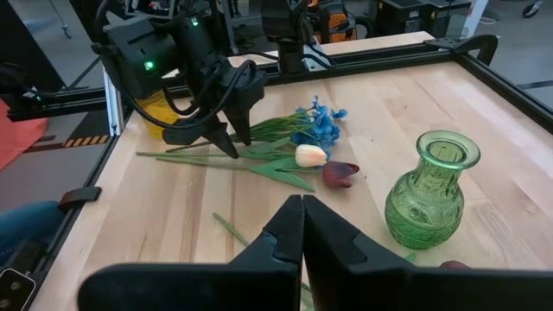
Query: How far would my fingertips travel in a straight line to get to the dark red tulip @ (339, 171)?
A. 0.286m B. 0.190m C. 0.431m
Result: A
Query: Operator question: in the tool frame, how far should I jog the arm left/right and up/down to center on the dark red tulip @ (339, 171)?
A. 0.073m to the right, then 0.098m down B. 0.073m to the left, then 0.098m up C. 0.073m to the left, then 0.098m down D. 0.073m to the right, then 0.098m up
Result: A
